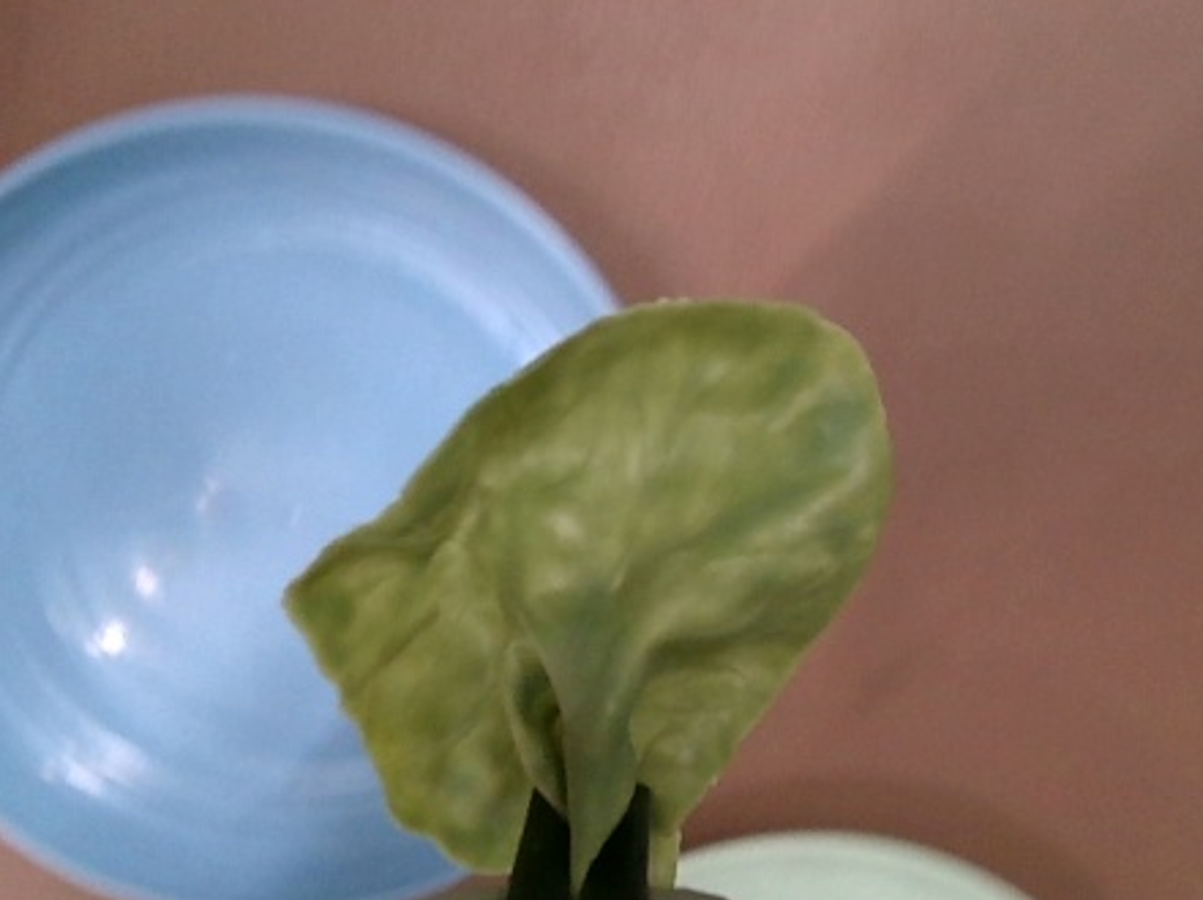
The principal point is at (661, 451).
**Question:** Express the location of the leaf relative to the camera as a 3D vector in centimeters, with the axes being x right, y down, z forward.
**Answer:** [-1.0, 1.9, 14.7]

